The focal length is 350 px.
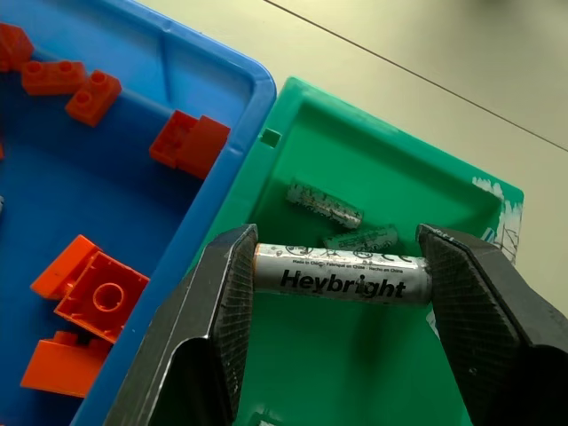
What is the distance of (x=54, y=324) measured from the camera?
160 millimetres

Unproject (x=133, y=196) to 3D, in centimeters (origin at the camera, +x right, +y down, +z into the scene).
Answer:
(-8.1, -0.9, 19.3)

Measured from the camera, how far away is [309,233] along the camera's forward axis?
0.677ft

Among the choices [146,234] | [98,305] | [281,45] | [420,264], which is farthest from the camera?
[281,45]

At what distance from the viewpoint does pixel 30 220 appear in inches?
6.91

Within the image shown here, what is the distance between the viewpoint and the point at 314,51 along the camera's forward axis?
10.03 inches

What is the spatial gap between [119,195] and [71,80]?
0.233 feet

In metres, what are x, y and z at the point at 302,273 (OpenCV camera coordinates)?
(0.006, 0.017, 0.095)

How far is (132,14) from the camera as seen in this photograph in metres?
0.15

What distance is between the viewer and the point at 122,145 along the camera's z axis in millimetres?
201

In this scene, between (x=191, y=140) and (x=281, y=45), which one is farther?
(x=281, y=45)

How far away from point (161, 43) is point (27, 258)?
121 mm

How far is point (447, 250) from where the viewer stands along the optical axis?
8.2 cm

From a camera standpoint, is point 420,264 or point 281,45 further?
point 281,45

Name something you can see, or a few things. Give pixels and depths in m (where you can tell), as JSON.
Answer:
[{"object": "silver battery", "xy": [341, 274], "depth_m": 0.093}, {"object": "green bin", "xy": [293, 151]}]

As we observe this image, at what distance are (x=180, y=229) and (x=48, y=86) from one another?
13.6cm

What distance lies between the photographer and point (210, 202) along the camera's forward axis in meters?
0.13

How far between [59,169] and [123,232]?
5.1 cm
